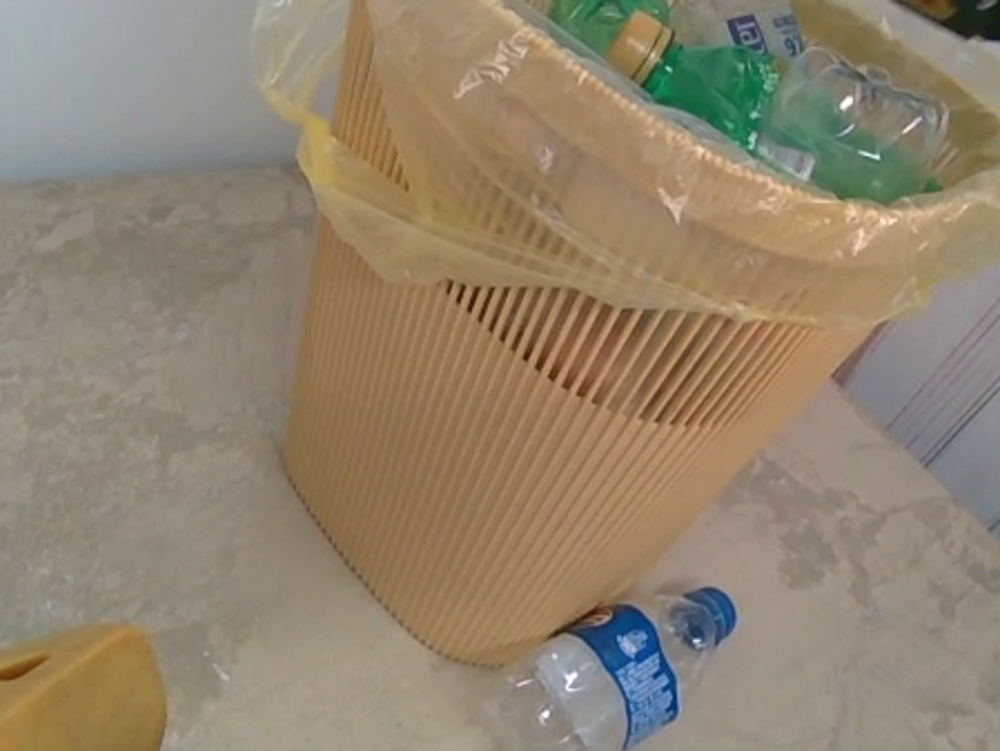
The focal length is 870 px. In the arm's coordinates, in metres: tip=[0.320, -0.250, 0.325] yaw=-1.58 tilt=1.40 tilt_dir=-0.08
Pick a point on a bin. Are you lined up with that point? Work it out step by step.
Bin: at (577, 308)
Spot straight below the gripper: below the picture
Error right in the picture ≈ 0.027 m
Error up in the picture ≈ 0.174 m
Picture right, in the arm's axes = (cos(yaw), sin(yaw)) = (cos(-1.58), sin(-1.58)) = (-0.009, -1.000)
Picture up, in the arm's axes = (-sin(yaw), cos(yaw)) = (1.000, -0.009)
Move = error right · picture right + error up · picture up = 0.027 · (-0.009, -1.000) + 0.174 · (1.000, -0.009) = (0.174, -0.029) m
New position = tip + move = (0.320, -0.250) + (0.174, -0.029) = (0.494, -0.279) m
Length of the move = √(0.174² + (-0.029)²) = 0.176 m
Lined up (within 0.02 m)? 0.176 ≥ 0.02, so no
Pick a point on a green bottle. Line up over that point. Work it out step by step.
Green bottle: at (593, 3)
Spot straight below the gripper: below the picture
Error right in the picture ≈ 0.017 m
Error up in the picture ≈ 0.362 m
Picture right, in the arm's axes = (cos(yaw), sin(yaw)) = (cos(-1.58), sin(-1.58)) = (-0.009, -1.000)
Picture up, in the arm's axes = (-sin(yaw), cos(yaw)) = (1.000, -0.009)
Move = error right · picture right + error up · picture up = 0.017 · (-0.009, -1.000) + 0.362 · (1.000, -0.009) = (0.362, -0.020) m
New position = tip + move = (0.320, -0.250) + (0.362, -0.020) = (0.682, -0.270) m
Length of the move = √(0.362² + (-0.020)²) = 0.363 m
Lined up before the move (within 0.02 m)? 0.363 ≥ 0.02, so no
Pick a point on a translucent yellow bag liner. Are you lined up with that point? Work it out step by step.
Translucent yellow bag liner: at (548, 177)
Spot straight below the gripper: below the picture
Error right in the picture ≈ 0.001 m
Error up in the picture ≈ 0.173 m
Picture right, in the arm's axes = (cos(yaw), sin(yaw)) = (cos(-1.58), sin(-1.58)) = (-0.009, -1.000)
Picture up, in the arm's axes = (-sin(yaw), cos(yaw)) = (1.000, -0.009)
Move = error right · picture right + error up · picture up = 0.001 · (-0.009, -1.000) + 0.173 · (1.000, -0.009) = (0.173, -0.003) m
New position = tip + move = (0.320, -0.250) + (0.173, -0.003) = (0.493, -0.253) m
Length of the move = √(0.173² + (-0.003)²) = 0.173 m
Lined up (within 0.02 m)? 0.173 ≥ 0.02, so no
